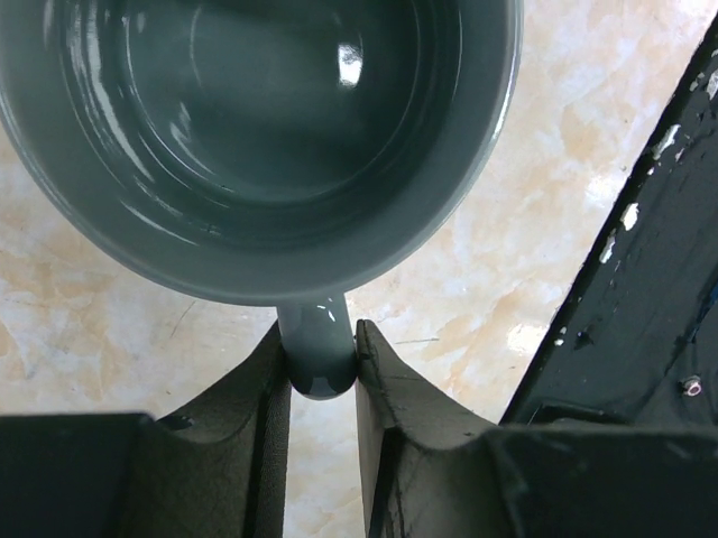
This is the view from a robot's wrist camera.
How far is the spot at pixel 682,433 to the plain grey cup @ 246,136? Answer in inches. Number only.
4.4

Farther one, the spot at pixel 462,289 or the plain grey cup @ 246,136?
spot at pixel 462,289

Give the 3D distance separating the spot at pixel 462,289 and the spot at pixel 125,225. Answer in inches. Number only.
6.1

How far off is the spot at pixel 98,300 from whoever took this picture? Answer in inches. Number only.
7.4

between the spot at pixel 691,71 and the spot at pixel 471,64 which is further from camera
spot at pixel 691,71

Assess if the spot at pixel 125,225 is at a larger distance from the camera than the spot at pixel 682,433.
yes

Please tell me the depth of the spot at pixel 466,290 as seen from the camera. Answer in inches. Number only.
8.5

